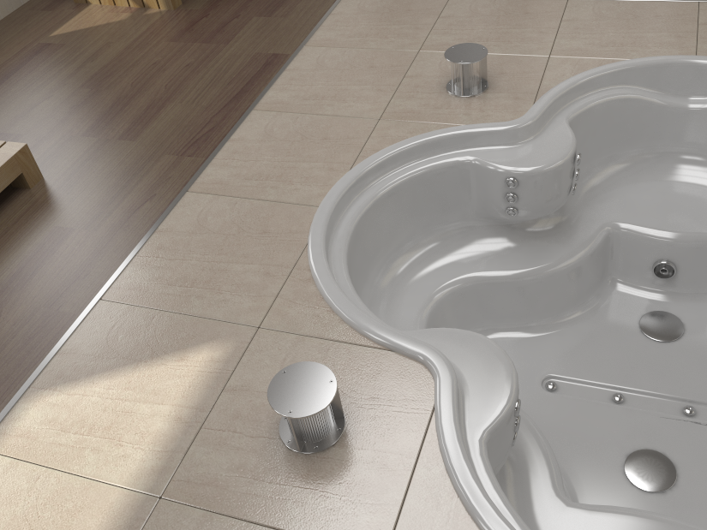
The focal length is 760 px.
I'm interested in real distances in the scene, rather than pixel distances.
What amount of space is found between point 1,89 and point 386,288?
6.24ft

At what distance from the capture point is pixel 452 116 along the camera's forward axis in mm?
2570

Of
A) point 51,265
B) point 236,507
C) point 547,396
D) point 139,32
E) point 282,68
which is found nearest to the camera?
point 236,507

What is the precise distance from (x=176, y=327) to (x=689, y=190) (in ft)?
6.17

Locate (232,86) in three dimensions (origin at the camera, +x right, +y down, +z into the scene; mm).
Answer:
(-468, -693, 2938)

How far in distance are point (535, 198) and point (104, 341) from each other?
1379 mm

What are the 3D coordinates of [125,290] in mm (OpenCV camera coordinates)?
(-635, 71, 2123)

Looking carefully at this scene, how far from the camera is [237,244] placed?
7.24 feet

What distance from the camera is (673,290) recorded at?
2.67m

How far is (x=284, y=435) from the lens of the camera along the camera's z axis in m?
1.68

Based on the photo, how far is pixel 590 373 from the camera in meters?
2.49

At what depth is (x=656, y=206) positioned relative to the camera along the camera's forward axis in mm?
2685

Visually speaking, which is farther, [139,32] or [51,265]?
[139,32]

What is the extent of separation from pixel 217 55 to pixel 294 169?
0.98m

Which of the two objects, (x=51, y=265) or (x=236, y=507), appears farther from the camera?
(x=51, y=265)

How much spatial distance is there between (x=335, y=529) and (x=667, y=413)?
1322 millimetres

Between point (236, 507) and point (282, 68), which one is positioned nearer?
point (236, 507)

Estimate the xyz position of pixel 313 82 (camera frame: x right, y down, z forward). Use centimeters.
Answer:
(-15, -69, 287)

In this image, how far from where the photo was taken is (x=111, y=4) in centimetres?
372

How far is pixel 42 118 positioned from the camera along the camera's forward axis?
2944 millimetres

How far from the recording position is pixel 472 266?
102 inches

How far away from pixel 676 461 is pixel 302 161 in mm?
1462

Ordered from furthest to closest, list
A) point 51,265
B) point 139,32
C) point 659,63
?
point 139,32, point 659,63, point 51,265
